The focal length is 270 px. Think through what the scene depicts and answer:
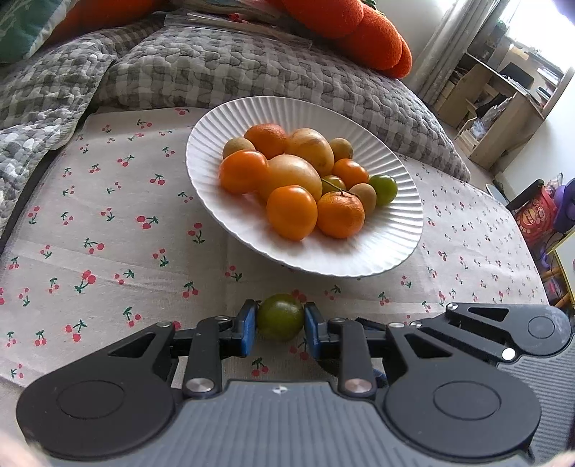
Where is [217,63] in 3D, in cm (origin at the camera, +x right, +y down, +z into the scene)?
(-7.0, -20.8, 24.8)

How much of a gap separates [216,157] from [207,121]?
0.038m

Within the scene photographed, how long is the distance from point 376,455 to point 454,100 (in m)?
2.518

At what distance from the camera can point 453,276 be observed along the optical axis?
0.827 feet

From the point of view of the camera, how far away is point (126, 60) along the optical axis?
0.723 ft

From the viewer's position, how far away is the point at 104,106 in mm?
237

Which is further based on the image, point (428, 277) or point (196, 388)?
point (428, 277)

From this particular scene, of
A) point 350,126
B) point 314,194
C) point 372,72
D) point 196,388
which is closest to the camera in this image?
point 196,388

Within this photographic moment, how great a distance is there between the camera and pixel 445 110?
68.69 inches

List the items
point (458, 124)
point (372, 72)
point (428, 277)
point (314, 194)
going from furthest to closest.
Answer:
point (458, 124) → point (372, 72) → point (428, 277) → point (314, 194)

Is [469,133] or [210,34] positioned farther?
[469,133]

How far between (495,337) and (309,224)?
0.444ft

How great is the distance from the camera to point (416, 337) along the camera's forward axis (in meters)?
0.082

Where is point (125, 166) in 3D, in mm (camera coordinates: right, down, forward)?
(-139, -71, 206)

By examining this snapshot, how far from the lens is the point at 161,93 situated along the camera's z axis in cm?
24.6

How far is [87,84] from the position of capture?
190 millimetres

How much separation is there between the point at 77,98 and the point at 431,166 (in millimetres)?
491

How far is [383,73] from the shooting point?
1.306 feet

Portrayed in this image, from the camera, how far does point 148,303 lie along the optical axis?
0.510 ft

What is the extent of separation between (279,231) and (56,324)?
0.544 feet

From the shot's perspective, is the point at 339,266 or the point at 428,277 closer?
the point at 339,266

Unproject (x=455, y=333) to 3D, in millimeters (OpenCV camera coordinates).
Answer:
(94, 47, 115)

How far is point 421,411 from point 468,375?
2.1 centimetres
